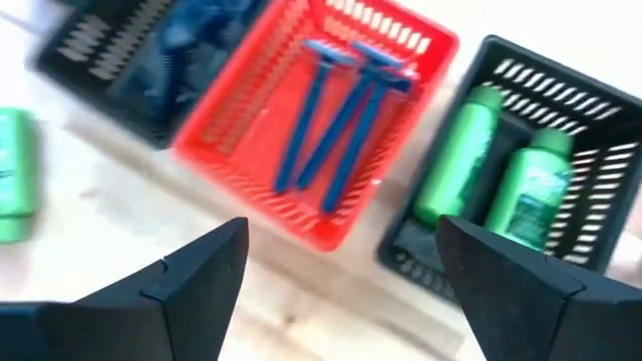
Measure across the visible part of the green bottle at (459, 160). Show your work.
True span ≈ 10.2 cm
Opposite edges: (430, 225), (492, 88)
Apparent span = √((492 − 430)² + (225 − 88)²) = 150 px
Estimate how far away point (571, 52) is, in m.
0.247
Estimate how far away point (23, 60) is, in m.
0.268
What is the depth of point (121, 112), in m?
0.215
